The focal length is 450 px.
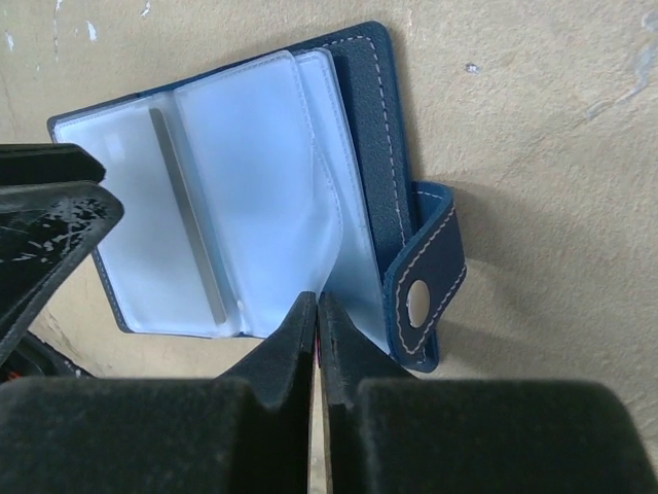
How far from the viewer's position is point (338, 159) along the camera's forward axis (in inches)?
4.90

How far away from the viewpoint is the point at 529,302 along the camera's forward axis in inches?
4.65

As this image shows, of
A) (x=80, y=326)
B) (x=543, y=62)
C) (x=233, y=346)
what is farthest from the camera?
(x=80, y=326)

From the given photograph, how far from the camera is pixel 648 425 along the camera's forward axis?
113mm

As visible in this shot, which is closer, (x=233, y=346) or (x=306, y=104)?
(x=306, y=104)

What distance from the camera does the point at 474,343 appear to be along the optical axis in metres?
0.133

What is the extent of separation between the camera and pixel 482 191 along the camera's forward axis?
114 millimetres

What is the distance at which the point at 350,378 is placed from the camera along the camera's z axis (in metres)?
0.078

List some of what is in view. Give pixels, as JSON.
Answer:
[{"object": "lifted clear sleeve", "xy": [332, 206]}]

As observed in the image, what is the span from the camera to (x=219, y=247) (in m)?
0.167

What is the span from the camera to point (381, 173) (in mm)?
121

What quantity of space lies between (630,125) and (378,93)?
0.056 meters

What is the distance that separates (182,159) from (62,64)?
91 millimetres

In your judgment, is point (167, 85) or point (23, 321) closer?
point (23, 321)

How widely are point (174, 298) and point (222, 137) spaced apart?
7.5 centimetres

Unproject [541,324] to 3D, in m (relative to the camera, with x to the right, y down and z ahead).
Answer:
(0.057, 0.021, 0.119)

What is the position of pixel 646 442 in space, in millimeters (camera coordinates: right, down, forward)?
(82, 51, 115)

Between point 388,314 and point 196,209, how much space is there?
0.298ft
